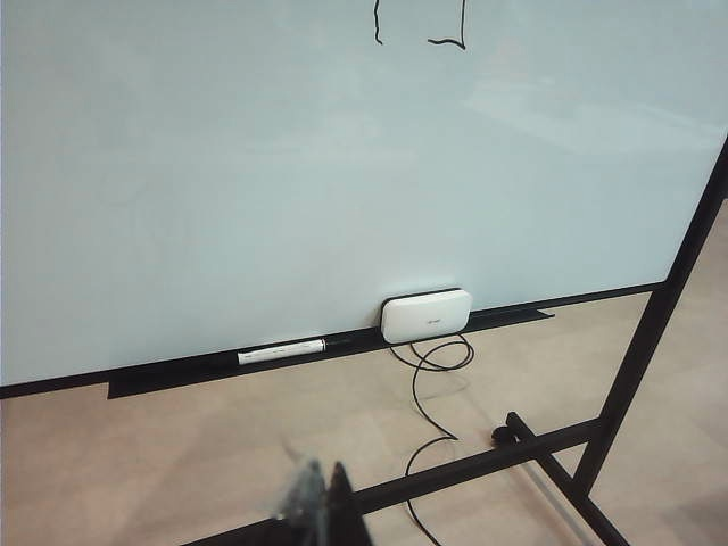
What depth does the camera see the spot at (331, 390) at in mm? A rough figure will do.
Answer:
1575
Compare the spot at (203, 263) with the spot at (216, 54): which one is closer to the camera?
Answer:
spot at (216, 54)
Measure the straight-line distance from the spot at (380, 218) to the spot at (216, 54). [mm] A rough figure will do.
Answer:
247
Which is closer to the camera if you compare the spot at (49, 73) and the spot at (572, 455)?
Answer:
spot at (49, 73)
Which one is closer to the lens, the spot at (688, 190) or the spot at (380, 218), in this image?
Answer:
spot at (380, 218)
